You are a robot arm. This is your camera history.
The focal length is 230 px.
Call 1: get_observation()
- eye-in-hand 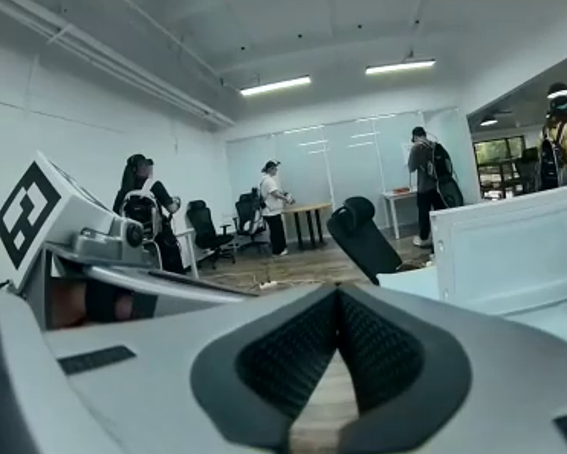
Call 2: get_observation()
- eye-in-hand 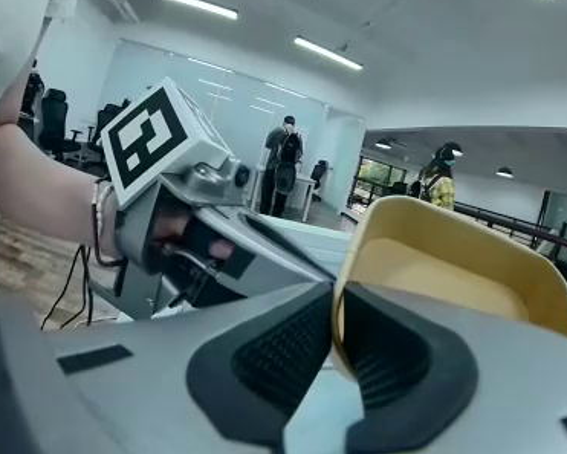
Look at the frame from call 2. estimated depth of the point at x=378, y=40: 293 cm
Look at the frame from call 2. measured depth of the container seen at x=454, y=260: 14 cm
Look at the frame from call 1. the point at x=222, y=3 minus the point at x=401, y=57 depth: -123 cm
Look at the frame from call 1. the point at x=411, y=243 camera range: 328 cm
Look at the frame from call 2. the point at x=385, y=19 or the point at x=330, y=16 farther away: the point at x=330, y=16
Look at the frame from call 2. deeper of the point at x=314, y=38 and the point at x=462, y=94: the point at x=314, y=38
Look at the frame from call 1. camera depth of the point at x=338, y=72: 399 cm
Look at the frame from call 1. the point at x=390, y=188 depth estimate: 418 cm
